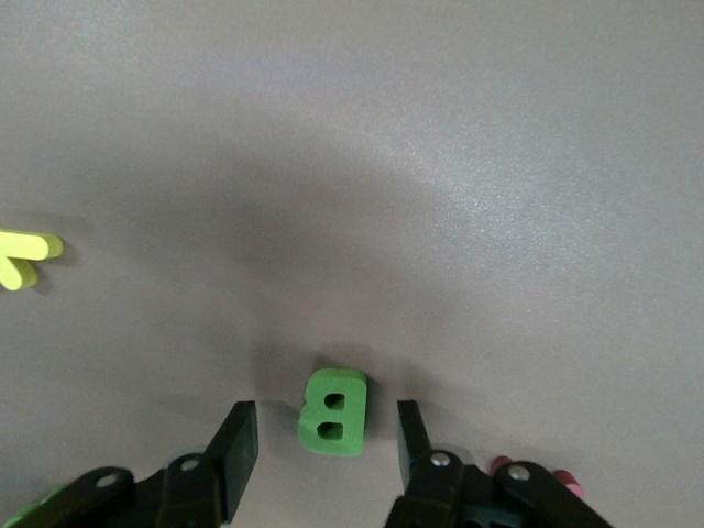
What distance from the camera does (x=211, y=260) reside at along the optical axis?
0.152 metres

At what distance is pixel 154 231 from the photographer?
15.1cm

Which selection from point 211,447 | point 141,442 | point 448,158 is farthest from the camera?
point 141,442

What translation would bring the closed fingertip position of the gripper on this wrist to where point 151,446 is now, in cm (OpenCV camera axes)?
(-6.9, 1.1, 0.1)

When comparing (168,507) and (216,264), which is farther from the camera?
(216,264)

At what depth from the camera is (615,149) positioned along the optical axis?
0.463ft

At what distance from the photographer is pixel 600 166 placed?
0.467 ft

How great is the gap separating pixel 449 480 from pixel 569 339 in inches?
3.00

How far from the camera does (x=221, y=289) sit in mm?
154

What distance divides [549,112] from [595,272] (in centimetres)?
5.7

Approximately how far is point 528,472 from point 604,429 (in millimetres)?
75

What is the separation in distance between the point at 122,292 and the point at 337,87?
0.106 m

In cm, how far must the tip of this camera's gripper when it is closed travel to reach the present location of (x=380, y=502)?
3.9

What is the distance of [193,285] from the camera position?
0.505ft

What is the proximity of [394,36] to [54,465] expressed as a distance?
0.206 metres

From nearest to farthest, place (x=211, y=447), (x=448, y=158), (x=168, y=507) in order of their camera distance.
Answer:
(x=168, y=507) → (x=211, y=447) → (x=448, y=158)

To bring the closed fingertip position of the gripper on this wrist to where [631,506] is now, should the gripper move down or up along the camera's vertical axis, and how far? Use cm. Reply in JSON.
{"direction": "down", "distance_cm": 3.3}

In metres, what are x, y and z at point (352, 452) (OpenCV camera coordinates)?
(-0.001, 0.068, 0.155)

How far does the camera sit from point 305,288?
15.3 centimetres

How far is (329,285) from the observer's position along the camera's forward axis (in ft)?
0.500

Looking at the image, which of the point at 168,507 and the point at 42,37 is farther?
the point at 42,37

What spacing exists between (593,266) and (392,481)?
0.358 feet

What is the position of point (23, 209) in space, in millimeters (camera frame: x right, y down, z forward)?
(-119, -20, 152)

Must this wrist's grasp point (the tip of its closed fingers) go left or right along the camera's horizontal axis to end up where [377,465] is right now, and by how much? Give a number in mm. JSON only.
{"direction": "right", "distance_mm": 20}

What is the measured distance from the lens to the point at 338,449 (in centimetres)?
15.5

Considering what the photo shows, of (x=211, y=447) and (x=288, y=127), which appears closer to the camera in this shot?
(x=211, y=447)

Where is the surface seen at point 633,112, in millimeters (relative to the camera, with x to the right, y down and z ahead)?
(92, -51, 139)
